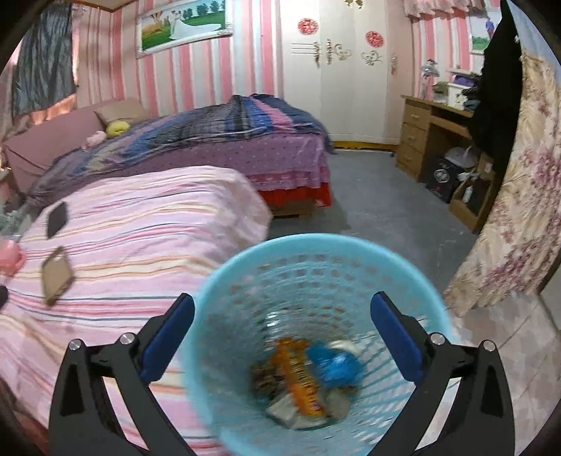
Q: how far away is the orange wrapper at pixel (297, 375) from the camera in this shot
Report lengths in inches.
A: 11 inches
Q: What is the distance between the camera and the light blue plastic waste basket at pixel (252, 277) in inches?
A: 10 inches
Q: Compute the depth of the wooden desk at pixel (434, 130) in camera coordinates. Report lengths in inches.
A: 51 inches
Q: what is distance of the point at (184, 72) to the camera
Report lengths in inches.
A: 80 inches
